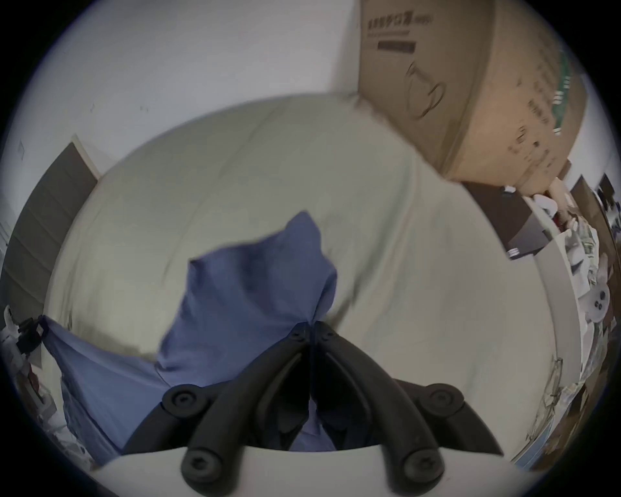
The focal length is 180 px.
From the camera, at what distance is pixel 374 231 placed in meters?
0.193

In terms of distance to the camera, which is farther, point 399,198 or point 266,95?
point 266,95

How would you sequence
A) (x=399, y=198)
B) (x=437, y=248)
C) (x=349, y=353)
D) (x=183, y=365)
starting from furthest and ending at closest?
(x=399, y=198), (x=437, y=248), (x=183, y=365), (x=349, y=353)

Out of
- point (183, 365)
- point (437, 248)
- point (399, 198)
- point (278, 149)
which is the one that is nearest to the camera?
point (183, 365)

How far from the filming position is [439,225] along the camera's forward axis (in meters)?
0.195

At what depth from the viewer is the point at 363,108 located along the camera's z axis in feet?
1.366

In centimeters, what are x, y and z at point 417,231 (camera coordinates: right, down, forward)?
(12.6, -2.1, 19.1)

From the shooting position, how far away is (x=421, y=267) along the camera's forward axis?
6.64 inches

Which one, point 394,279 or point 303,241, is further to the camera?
point 303,241

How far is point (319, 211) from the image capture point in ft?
0.686

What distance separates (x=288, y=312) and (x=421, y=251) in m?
0.151

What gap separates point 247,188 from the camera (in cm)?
23.7

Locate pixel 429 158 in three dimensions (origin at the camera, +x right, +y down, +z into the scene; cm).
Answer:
(22.3, -16.9, 27.0)

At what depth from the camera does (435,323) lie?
138mm

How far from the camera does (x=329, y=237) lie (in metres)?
0.191

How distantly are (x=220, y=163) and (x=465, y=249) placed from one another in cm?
40.2

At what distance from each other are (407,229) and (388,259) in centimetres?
5.0

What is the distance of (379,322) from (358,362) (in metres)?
0.089

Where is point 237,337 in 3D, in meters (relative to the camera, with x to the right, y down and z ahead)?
(-0.064, 0.078, 0.141)

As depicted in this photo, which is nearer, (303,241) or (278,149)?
(303,241)

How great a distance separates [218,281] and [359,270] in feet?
0.452

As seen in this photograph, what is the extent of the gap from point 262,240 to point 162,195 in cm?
24.4

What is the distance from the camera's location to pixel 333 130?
12.76 inches
